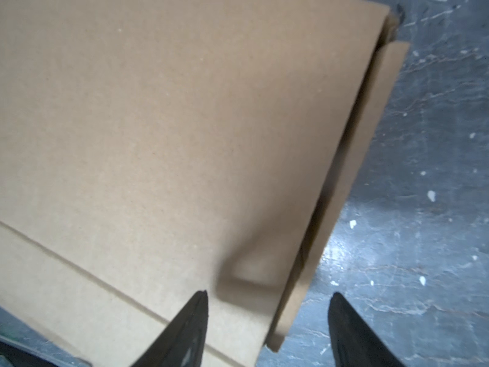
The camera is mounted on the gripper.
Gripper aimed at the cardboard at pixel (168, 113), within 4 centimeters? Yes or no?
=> No.
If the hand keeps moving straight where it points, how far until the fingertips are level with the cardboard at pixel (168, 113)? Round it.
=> 3 centimeters.
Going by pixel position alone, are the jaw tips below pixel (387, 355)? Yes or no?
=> No.
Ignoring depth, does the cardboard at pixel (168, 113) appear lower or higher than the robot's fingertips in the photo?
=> Higher.
